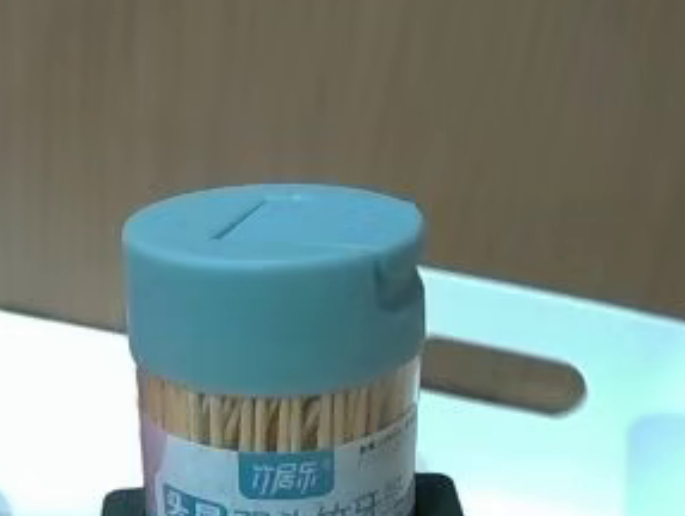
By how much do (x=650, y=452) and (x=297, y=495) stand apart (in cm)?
31.9

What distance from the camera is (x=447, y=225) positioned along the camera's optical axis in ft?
1.570

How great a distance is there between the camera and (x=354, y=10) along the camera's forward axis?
0.431 meters

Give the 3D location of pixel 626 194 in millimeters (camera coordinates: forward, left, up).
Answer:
(460, -134, 31)

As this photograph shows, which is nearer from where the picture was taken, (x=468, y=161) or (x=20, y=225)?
(x=468, y=161)

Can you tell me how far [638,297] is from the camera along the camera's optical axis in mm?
486

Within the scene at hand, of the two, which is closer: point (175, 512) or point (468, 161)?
point (175, 512)

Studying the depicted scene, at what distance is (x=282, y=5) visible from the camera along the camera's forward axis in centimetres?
43.3

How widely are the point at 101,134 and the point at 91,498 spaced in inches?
7.12

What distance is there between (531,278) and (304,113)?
14.3cm

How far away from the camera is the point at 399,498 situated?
14.2 centimetres

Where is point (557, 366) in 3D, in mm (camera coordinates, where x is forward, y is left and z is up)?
(503, -110, -56)

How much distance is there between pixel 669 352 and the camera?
15.58 inches

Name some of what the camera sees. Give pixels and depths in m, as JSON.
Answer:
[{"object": "jar", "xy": [268, 440], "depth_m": 0.126}, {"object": "white box", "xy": [645, 369], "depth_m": 0.402}]

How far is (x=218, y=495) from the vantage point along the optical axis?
0.427 feet

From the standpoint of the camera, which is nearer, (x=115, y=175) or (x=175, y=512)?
(x=175, y=512)

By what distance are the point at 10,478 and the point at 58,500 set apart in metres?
0.027

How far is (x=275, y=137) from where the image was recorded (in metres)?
0.465
